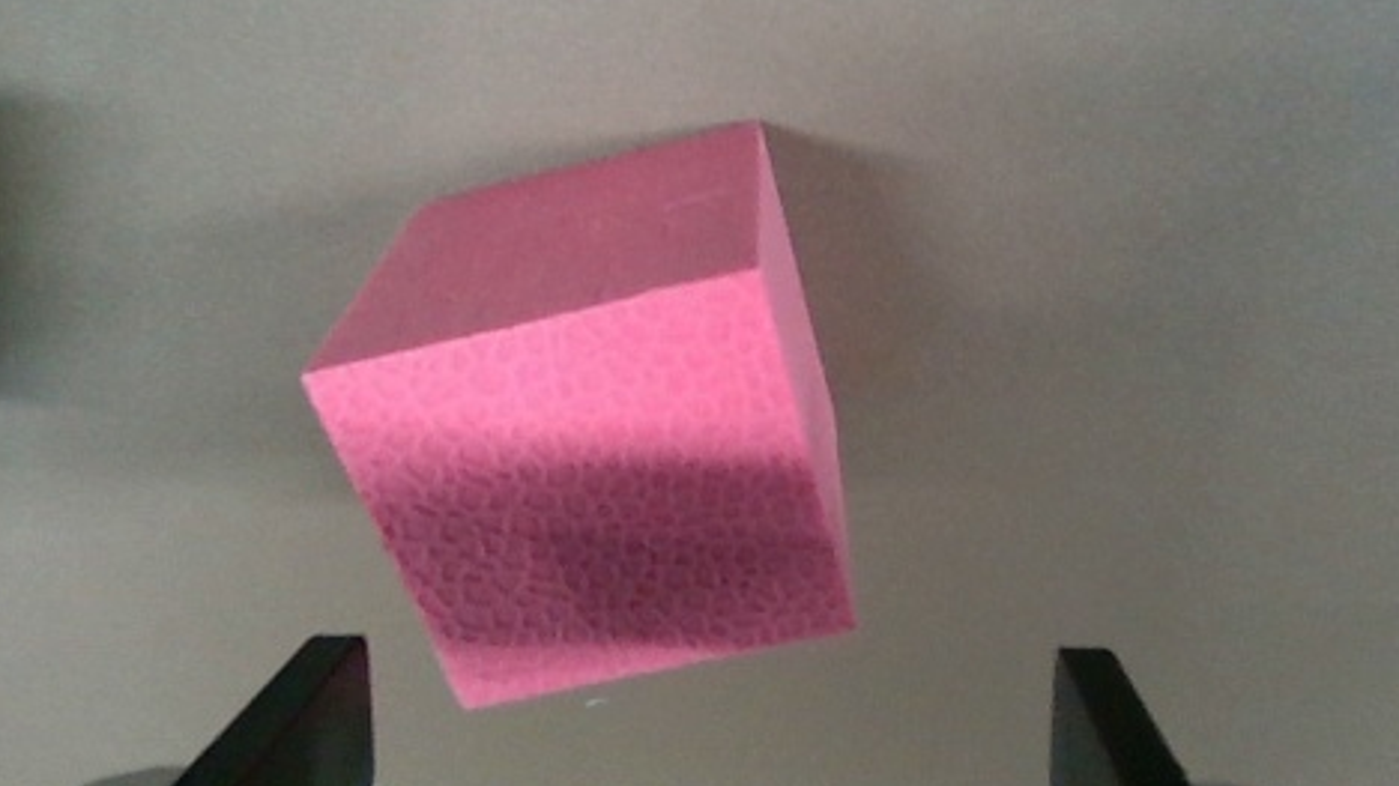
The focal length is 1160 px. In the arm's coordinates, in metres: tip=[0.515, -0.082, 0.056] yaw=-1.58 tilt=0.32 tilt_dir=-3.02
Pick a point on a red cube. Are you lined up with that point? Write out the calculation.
Red cube: pixel (593, 422)
Going straight down, the gripper lands at: (714, 680)
Gap right in the image ≈ -0.013 m
Gap up in the image ≈ 0.045 m
Image right, in the arm's axes = (cos(yaw), sin(yaw)) = (cos(-1.58), sin(-1.58)) = (-0.009, -1.000)
Image up, in the arm's axes = (-sin(yaw), cos(yaw)) = (1.000, -0.009)
Move = gap right * image right + gap up * image up = -0.013 * (-0.009, -1.000) + 0.045 * (1.000, -0.009) = (0.045, 0.013) m
Target = tip + move = (0.515, -0.082) + (0.045, 0.013) = (0.560, -0.069) m
Length of the move = sqrt(0.045^2 + 0.013^2) = 0.047 m
Lined up (within 0.02 m)? 0.047 >= 0.02, so no
